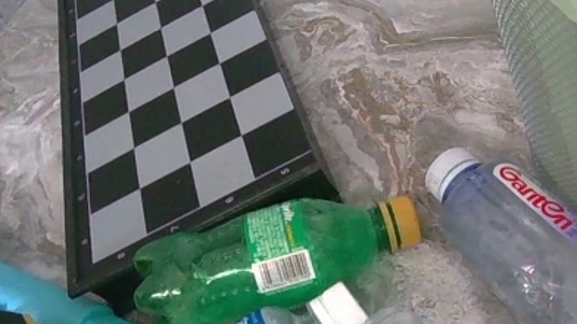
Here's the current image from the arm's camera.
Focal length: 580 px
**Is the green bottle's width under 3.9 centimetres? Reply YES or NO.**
NO

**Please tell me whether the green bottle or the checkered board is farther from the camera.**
the checkered board

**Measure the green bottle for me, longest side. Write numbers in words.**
sixteen centimetres

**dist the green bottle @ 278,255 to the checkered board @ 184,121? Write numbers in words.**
sixteen centimetres

